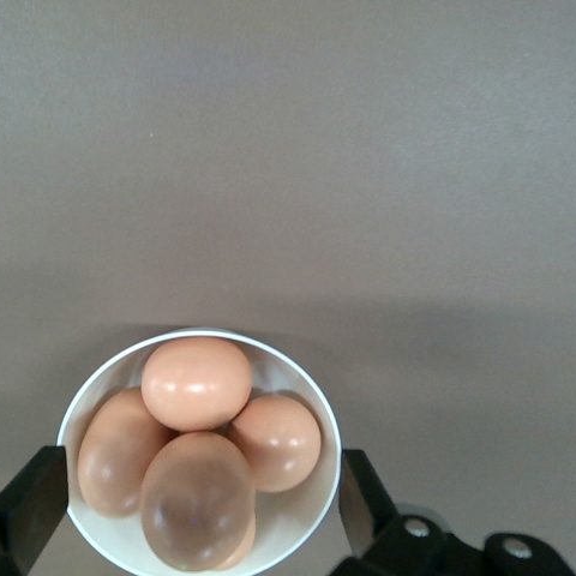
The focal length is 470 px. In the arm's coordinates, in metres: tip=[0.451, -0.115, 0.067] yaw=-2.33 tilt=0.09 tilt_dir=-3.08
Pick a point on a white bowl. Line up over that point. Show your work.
White bowl: at (289, 515)
Where the gripper would land: (207, 443)
Gap right in the image ≈ 0.035 m
Gap up in the image ≈ -0.045 m
Image right, in the arm's axes = (cos(yaw), sin(yaw)) = (cos(-2.33), sin(-2.33)) = (-0.688, -0.725)
Image up, in the arm's axes = (-sin(yaw), cos(yaw)) = (0.725, -0.688)
Move = gap right · image right + gap up · image up = 0.035 · (-0.688, -0.725) + (-0.045) · (0.725, -0.688) = (-0.057, 0.006) m
New position = tip + move = (0.451, -0.115) + (-0.057, 0.006) = (0.394, -0.109) m
Distance to move = √((-0.057)² + 0.006²) = 0.057 m
Lined up already (within 0.02 m)? 0.057 ≥ 0.02, so no
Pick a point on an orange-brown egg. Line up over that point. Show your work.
Orange-brown egg: at (276, 432)
Where the gripper would land: (207, 443)
Gap right in the image ≈ 0.029 m
Gap up in the image ≈ -0.006 m (measured in the arm's xy plane; from this camera angle, the point appears above the landing spot)
Image right, in the arm's axes = (cos(yaw), sin(yaw)) = (cos(-2.33), sin(-2.33)) = (-0.688, -0.725)
Image up, in the arm's axes = (-sin(yaw), cos(yaw)) = (0.725, -0.688)
Move = gap right · image right + gap up · image up = 0.029 · (-0.688, -0.725) + (-0.006) · (0.725, -0.688) = (-0.024, -0.017) m
New position = tip + move = (0.451, -0.115) + (-0.024, -0.017) = (0.427, -0.132) m
Distance to move = √((-0.024)² + (-0.017)²) = 0.029 m
Lined up already (within 0.02 m)? 0.029 ≥ 0.02, so no
